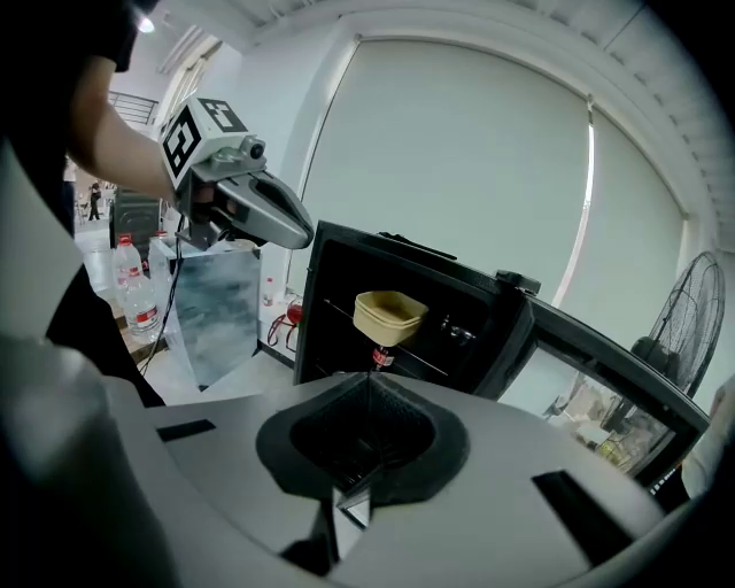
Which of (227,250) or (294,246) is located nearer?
(294,246)

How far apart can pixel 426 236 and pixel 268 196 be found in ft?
2.861

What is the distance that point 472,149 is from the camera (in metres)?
0.712

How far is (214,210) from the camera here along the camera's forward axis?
0.132m

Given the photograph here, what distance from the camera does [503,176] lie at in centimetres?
70.3

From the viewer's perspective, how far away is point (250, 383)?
93.0 centimetres

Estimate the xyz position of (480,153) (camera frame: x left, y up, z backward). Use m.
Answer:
(-0.612, 0.756, -0.705)

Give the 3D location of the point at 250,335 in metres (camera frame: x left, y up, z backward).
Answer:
(0.829, -0.316, -1.064)

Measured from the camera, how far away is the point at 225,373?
2.935 feet

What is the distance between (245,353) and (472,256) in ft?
5.217

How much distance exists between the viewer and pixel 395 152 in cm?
83.3

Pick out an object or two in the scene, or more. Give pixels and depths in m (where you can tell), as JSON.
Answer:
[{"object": "small red-labelled bottle", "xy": [380, 358], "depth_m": 0.450}, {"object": "container", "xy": [391, 317]}]

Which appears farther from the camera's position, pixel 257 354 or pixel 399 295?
pixel 257 354

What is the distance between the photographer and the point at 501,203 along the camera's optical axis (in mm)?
748

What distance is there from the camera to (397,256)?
0.267m

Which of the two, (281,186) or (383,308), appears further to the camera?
(383,308)

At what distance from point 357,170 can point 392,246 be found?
0.925m

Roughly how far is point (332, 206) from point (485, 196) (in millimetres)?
890
